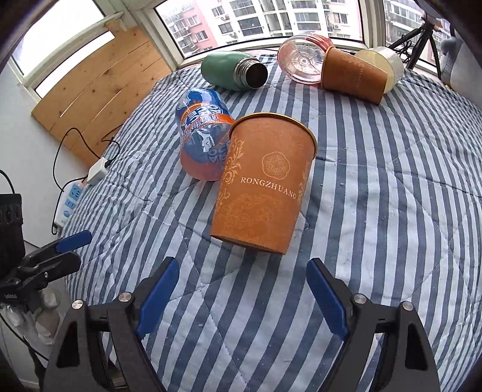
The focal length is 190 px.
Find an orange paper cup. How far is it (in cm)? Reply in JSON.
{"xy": [265, 184], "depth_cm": 10.3}
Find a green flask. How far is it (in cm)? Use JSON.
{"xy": [232, 72], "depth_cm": 23.0}
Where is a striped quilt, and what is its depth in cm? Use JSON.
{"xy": [376, 211], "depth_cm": 12.8}
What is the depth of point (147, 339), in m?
0.14
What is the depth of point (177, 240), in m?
0.18
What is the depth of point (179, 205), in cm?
19.4
